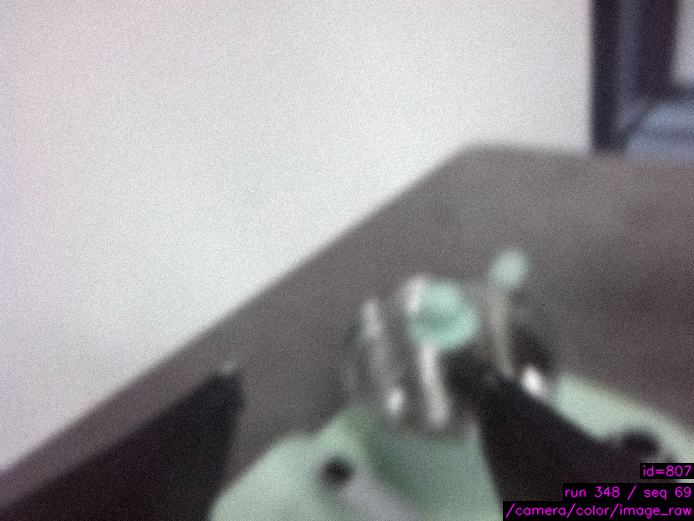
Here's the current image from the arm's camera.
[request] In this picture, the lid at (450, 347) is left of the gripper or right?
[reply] right
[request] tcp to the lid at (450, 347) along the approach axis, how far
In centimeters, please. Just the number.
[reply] 20.4
